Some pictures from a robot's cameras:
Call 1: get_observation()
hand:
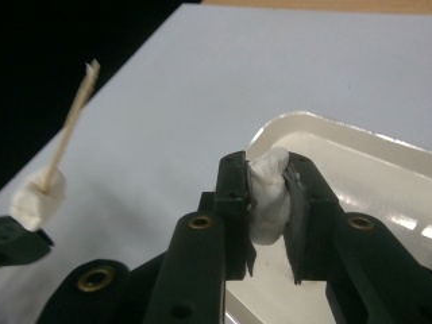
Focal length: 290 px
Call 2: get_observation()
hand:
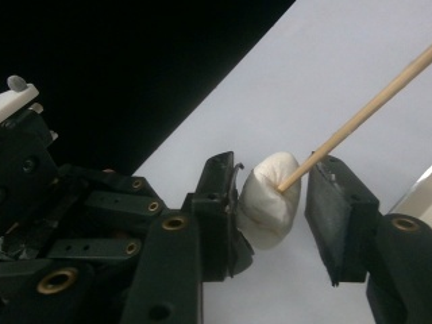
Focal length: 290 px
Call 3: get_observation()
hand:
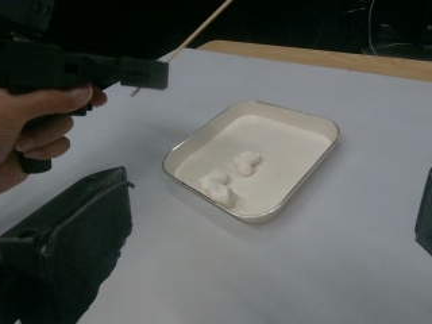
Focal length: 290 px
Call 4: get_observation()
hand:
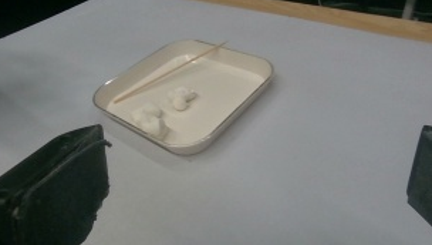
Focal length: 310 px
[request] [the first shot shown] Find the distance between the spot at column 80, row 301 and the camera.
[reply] I'd say 5.4cm.
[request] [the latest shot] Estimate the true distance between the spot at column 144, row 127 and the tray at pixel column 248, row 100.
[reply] Around 10.0cm.
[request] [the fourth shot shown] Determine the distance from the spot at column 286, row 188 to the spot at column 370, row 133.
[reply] Estimated: 9.3cm.
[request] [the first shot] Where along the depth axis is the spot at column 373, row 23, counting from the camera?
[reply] Its depth is about 27.1cm.
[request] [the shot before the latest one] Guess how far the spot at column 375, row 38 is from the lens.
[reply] It's roughly 168.6cm from the lens.
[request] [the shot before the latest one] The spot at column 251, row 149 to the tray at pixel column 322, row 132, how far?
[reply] They're about 7.9cm apart.
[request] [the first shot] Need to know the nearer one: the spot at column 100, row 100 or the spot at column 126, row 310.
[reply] Pretty sure it's the spot at column 126, row 310.
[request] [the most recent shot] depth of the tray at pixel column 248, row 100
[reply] 28.5cm.
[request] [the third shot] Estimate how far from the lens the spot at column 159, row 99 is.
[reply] Its depth is about 48.8cm.
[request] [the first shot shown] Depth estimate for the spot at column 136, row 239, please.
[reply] The camera is 26.5cm from the spot at column 136, row 239.
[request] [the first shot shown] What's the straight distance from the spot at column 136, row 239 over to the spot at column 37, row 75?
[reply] Estimated: 38.4cm.
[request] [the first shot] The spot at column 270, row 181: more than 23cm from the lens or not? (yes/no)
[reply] No.
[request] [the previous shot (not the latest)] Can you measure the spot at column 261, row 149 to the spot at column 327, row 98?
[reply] approx 12.5cm
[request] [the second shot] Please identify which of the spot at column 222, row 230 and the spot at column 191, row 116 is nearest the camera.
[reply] It's the spot at column 222, row 230.
